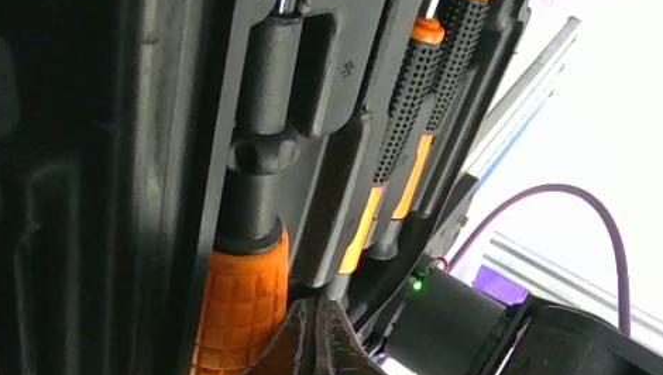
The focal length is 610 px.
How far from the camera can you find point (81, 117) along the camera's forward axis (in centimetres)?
8.0

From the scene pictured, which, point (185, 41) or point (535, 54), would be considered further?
point (535, 54)

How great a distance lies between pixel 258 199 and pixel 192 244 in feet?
0.060

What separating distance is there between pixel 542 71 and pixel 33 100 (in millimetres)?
439

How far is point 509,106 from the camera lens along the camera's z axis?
423mm

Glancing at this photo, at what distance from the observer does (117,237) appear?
0.091 meters

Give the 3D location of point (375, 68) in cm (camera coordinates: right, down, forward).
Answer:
(1.0, -2.7, 14.2)

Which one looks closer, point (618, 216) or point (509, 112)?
point (509, 112)

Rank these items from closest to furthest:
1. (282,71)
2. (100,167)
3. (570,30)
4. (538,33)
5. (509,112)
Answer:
(100,167)
(282,71)
(538,33)
(509,112)
(570,30)

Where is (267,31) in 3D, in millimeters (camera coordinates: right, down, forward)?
(-11, -26, 104)

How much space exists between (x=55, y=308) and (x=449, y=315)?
27.0cm

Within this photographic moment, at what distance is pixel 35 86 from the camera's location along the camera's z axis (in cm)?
7.7

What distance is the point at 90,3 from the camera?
0.237ft

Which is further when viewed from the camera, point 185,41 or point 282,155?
point 282,155

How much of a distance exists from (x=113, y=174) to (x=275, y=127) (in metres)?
0.039

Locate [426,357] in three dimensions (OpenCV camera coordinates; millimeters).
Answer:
(53, 95, 337)

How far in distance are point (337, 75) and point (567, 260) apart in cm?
62.8

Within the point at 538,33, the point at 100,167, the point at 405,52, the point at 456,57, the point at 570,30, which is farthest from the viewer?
the point at 570,30

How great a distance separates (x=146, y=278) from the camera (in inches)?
3.99

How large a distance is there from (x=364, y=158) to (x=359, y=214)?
0.021 metres

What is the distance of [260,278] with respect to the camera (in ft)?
0.413

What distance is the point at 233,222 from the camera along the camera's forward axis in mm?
120

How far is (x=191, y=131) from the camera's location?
0.095 meters
